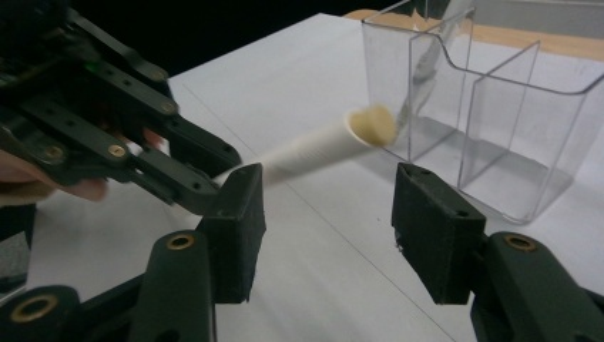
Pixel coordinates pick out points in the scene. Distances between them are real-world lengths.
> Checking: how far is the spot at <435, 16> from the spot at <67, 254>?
The spot at <67, 254> lies at a distance from the spot at <435, 16> of about 33.1 cm.
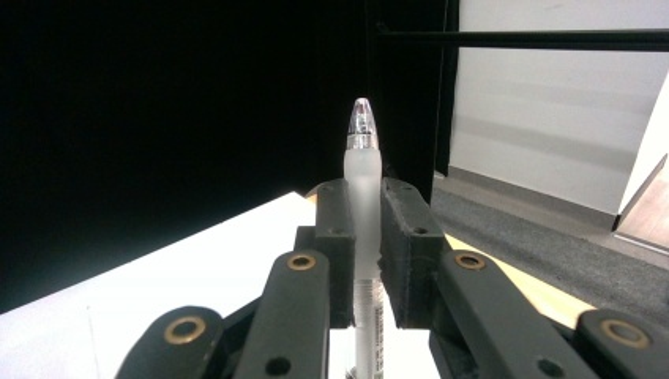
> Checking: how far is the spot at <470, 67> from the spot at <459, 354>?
The spot at <459, 354> lies at a distance from the spot at <470, 67> of about 174.4 cm.
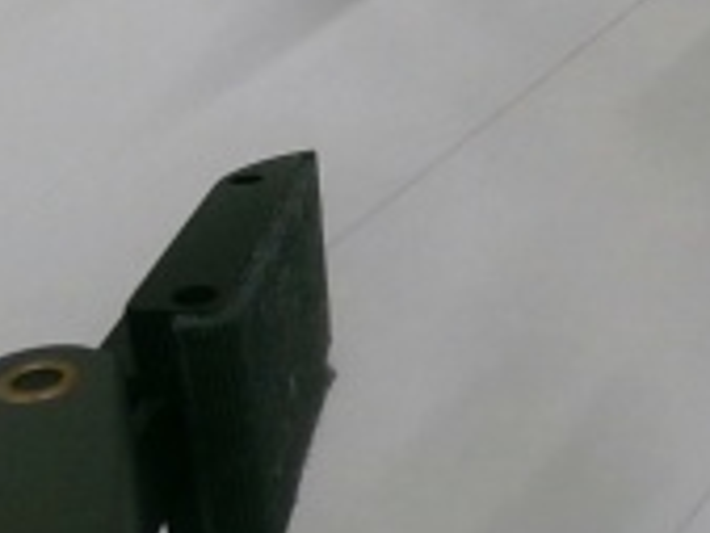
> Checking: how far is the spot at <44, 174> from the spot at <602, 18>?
The spot at <602, 18> lies at a distance from the spot at <44, 174> of about 14.3 cm.
